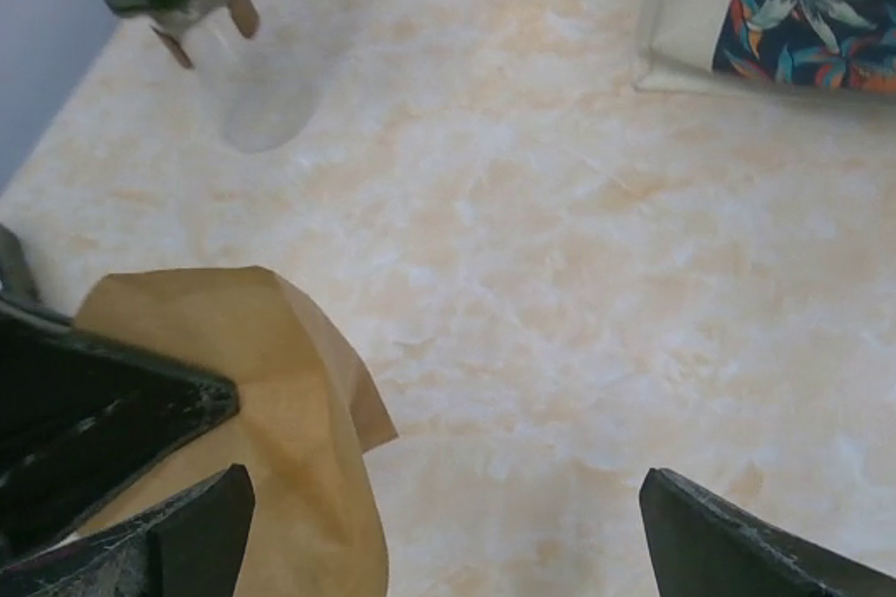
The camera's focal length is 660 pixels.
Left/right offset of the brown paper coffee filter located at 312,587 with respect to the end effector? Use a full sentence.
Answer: Relative to the jaws, the side-to-side position of the brown paper coffee filter located at 312,587 is 39 millimeters to the left.
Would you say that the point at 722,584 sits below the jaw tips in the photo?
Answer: Yes.
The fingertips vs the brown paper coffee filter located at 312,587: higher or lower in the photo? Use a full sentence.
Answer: The fingertips are higher in the photo.
